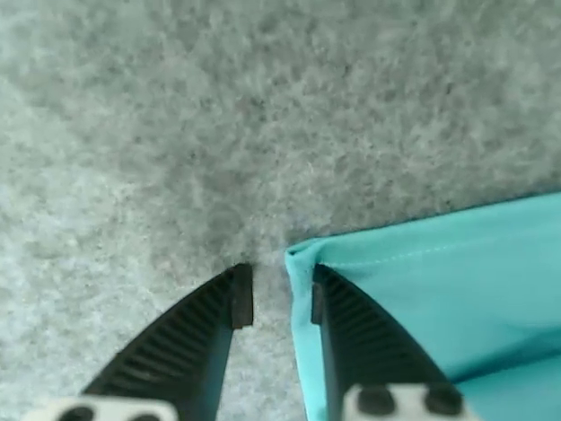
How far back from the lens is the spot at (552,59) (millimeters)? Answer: about 91 mm
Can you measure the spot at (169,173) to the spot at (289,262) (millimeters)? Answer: about 42 mm
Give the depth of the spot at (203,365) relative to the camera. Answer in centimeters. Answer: about 8.9 cm
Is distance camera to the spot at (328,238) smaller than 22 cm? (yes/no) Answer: yes
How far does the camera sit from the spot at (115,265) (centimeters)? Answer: about 11.3 cm
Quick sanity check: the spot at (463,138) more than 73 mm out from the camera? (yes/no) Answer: yes
